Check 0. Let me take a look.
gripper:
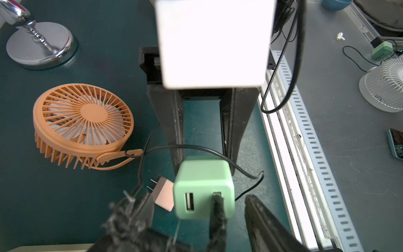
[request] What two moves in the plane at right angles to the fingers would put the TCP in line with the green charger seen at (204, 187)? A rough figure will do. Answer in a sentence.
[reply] It needs 0 cm to the right and 1 cm up.
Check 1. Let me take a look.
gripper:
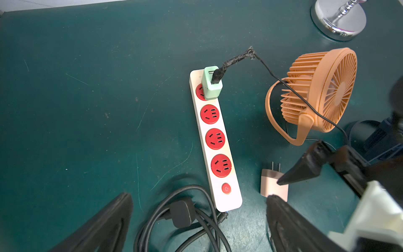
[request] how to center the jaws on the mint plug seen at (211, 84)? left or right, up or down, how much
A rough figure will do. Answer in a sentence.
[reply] It needs 2 cm to the right and 4 cm up.
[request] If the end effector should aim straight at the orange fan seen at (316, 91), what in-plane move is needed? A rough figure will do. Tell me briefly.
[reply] Roughly 17 cm to the right and 3 cm up.
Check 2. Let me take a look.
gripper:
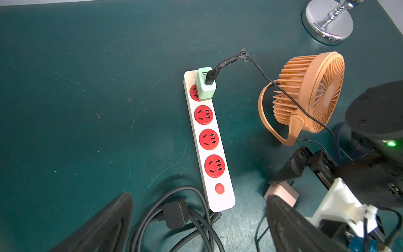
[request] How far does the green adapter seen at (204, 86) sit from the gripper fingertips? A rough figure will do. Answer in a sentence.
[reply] I estimate 17 cm.
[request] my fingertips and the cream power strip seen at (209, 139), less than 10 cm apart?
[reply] no
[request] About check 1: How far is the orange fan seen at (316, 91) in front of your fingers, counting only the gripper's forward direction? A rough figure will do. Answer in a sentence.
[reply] I'd say 14 cm.
